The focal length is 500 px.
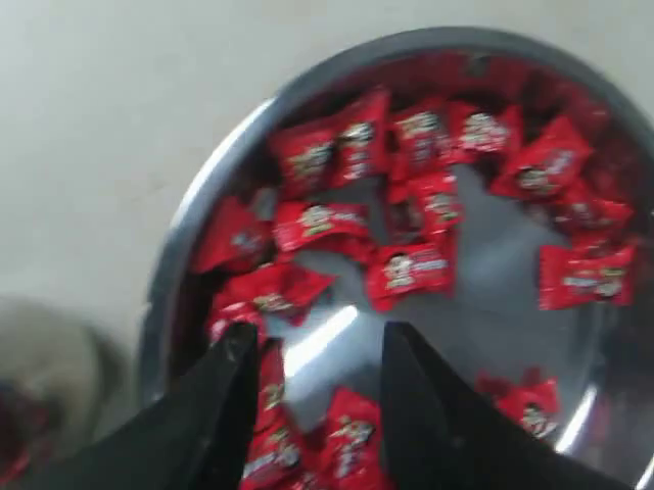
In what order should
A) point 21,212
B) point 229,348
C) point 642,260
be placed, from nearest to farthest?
1. point 229,348
2. point 21,212
3. point 642,260

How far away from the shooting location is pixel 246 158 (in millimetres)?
181

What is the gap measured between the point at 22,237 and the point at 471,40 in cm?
19.1

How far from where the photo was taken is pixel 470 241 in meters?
0.237

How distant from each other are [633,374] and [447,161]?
0.131m

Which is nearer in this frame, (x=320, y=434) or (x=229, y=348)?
(x=229, y=348)

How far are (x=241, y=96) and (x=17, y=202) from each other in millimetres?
97

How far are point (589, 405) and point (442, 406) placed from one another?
20.7cm

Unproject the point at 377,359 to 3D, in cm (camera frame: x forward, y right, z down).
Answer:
(22.8, 2.4, 6.2)

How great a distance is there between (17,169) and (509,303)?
0.721 feet

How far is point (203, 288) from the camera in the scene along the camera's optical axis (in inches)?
7.46

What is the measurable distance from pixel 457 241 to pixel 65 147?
17.2 cm

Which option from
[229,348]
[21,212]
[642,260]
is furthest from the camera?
[642,260]

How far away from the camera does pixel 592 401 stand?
0.246 metres

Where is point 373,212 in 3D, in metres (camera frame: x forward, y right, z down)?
(0.225, 0.022, -0.004)

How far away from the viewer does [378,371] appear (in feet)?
0.748

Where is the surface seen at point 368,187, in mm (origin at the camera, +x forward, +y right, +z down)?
(224, 19, -16)

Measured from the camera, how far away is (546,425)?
22.6cm

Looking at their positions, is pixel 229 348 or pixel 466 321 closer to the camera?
pixel 229 348

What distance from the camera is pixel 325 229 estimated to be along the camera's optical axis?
20.4 cm

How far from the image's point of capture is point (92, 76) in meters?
0.203

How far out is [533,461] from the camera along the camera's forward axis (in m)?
0.066

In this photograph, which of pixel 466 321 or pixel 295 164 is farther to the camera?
pixel 466 321
